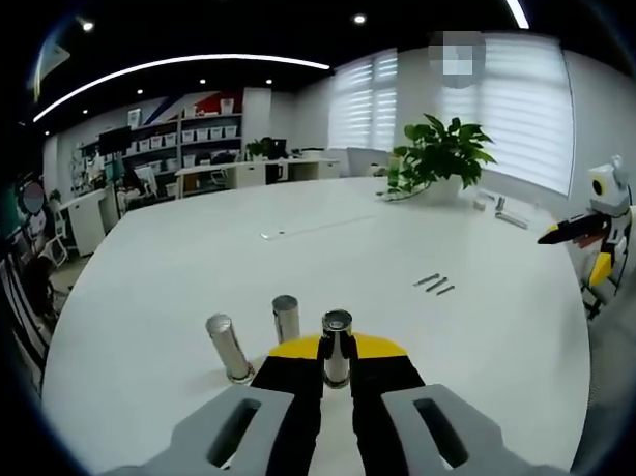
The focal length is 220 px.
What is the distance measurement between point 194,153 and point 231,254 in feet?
15.960

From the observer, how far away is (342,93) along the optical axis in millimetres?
3445

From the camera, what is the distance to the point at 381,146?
2.949 metres

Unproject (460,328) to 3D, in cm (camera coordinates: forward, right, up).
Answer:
(19.6, 16.0, -10.3)

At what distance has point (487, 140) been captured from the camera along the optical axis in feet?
1.882

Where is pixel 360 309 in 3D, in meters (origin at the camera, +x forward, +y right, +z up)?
(0.240, 0.049, -0.083)

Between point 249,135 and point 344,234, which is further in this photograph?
point 249,135

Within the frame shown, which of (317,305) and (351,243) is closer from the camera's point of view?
(317,305)

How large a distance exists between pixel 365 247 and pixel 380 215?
21.6 cm

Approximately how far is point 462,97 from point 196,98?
5135mm

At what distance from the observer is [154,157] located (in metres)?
3.569

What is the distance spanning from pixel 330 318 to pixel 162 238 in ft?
1.596

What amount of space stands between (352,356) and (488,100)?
8.956 feet

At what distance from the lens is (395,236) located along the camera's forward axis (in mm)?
444

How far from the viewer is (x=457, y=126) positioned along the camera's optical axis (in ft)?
2.130

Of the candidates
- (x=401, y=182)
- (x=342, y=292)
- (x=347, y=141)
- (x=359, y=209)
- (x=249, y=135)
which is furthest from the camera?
(x=249, y=135)

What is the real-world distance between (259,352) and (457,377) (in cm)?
18.6

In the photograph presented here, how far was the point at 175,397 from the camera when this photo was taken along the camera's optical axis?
11.9 cm

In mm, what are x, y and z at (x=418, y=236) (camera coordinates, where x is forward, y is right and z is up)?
(446, 220, 4)

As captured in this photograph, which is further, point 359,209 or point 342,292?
point 359,209

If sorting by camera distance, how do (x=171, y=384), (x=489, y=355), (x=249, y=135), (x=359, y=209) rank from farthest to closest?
(x=249, y=135) → (x=359, y=209) → (x=489, y=355) → (x=171, y=384)

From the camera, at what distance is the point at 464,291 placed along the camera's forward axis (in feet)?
0.849

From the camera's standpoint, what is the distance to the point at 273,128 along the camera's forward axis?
191.87 inches
